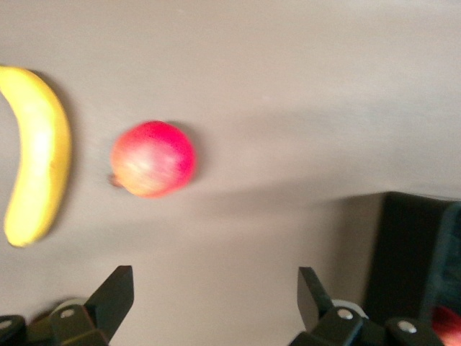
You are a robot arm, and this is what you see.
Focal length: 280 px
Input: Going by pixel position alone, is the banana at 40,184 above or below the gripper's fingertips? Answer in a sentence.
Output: In the shot, the banana at 40,184 is above the gripper's fingertips.
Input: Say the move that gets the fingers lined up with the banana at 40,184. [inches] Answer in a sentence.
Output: You'd go 7.1 inches to the left and 1.7 inches up.
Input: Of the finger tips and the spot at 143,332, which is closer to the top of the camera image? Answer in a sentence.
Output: The finger tips are closer to the top edge than the spot at 143,332.
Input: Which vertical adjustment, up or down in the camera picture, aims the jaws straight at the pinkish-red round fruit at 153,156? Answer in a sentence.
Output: Move up in the image.
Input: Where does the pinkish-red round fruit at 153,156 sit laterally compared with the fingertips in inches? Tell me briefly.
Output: Maybe 2.3 inches to the left.
